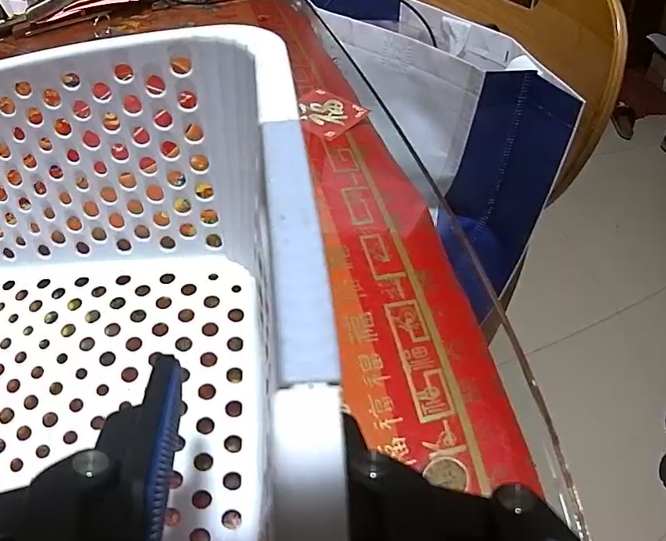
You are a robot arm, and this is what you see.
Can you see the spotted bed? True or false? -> false
Range to the spot at pixel (60, 81)? -> Around 15.7 centimetres.
Depth of the spot at pixel (445, 64) from the viewer? -> Close to 42.3 centimetres.
Which would the camera see as farther away: the white perforated basket located at (90, 83) or the spot at pixel (274, 456)? -> Farther: the white perforated basket located at (90, 83)
Where in the image do you see the table, and how far from the camera (in cm)? -> (389, 256), 26.1 centimetres
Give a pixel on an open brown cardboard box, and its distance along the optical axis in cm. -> The camera can't see the open brown cardboard box from here.
